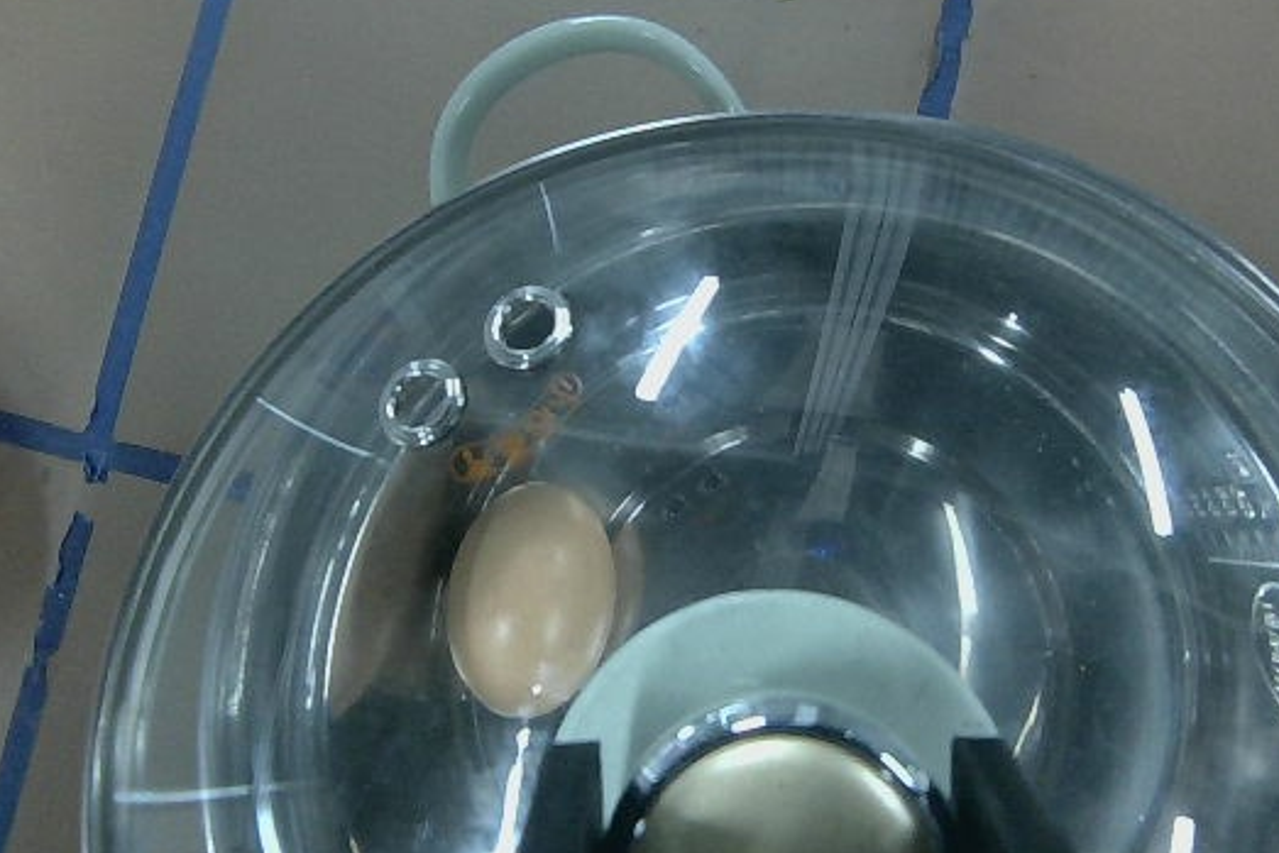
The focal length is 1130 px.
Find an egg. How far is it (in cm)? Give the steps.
Position in the image: (529, 590)
Endpoints: (531, 485), (531, 714)
Span in the image = 714 - 485 = 229 px
Actual span ≈ 5.6 cm
Distance = focal length × actual span / span in the image = 1130 × 5.6 / 229 = 27.6 cm
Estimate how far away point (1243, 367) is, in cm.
21.9
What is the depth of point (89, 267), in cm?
37.8
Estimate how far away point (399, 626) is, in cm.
25.5
